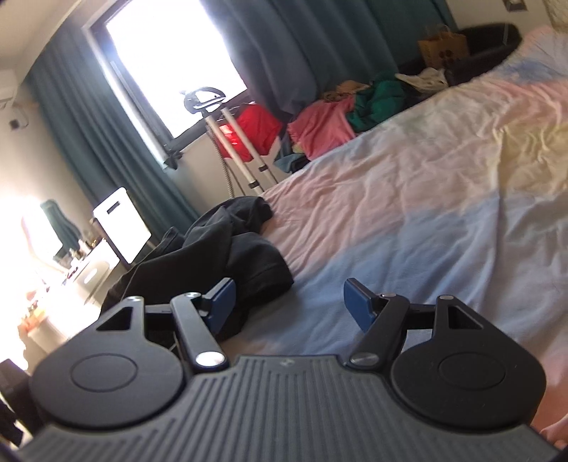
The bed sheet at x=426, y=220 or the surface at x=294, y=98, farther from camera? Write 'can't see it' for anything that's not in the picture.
The surface at x=294, y=98.
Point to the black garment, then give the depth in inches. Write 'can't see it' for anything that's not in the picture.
x=220, y=256, 16 inches
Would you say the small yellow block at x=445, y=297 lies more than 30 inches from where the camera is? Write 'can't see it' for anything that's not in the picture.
can't see it
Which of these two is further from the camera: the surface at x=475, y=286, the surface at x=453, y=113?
The surface at x=453, y=113.
